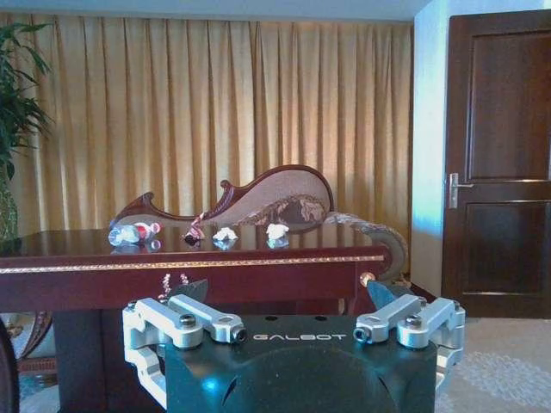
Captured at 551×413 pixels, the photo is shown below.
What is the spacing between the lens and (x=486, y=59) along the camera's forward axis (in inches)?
85.71

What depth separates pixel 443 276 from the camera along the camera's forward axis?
2.337 metres

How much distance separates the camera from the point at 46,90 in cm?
280.7

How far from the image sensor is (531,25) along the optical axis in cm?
212.6

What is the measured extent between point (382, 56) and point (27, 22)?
3052 mm

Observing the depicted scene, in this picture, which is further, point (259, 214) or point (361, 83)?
point (361, 83)

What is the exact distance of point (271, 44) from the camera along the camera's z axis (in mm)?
2973

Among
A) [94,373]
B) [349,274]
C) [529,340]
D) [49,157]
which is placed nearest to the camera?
[349,274]

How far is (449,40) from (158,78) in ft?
7.413

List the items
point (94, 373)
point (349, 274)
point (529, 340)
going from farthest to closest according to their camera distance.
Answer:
point (529, 340) → point (94, 373) → point (349, 274)

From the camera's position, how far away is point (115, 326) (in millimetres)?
1322

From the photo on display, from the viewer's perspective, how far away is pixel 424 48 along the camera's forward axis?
8.297ft

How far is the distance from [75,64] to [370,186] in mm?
2797

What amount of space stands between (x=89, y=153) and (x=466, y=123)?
2.953 meters

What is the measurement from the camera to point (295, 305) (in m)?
1.360

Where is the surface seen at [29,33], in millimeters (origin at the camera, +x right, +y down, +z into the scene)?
(-1991, -1442, 2746)

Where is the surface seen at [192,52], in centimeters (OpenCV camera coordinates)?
(-68.8, -135.5, 290.1)

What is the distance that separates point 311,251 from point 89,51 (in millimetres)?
2887

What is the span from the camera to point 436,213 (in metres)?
2.418

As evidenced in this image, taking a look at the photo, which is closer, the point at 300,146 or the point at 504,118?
the point at 504,118

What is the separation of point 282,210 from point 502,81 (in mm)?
1659

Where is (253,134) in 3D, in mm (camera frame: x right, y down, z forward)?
(-161, -657, 2972)
